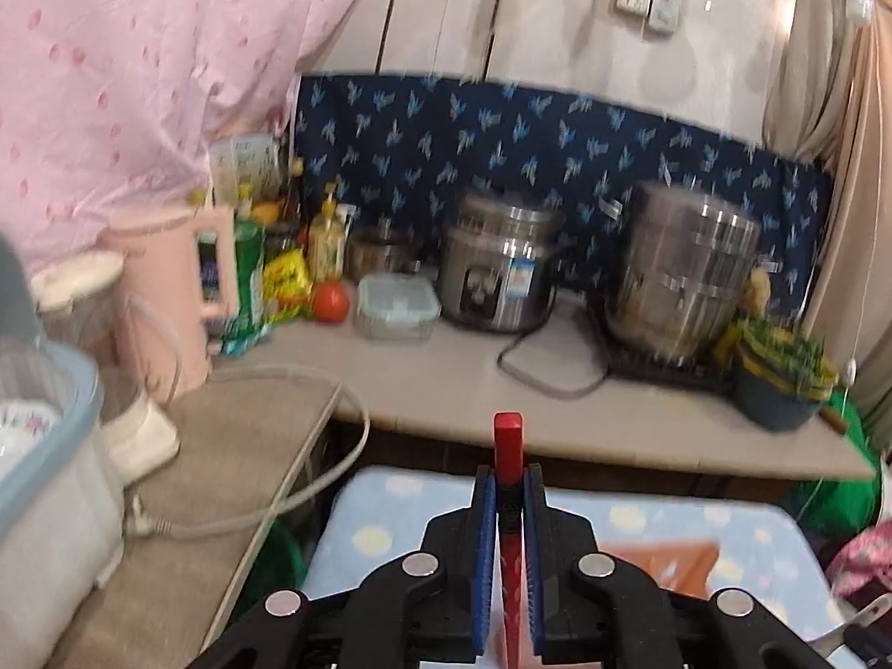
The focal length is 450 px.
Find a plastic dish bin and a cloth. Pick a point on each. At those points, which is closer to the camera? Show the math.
Plastic dish bin: at (396, 307), depth ≈ 78.6 cm
Cloth: at (890, 320), depth ≈ 97.9 cm
Comparison: 78.6 < 97.9
Closer: plastic dish bin
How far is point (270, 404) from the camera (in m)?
0.539
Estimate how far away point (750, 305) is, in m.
0.900
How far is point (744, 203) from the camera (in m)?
1.031
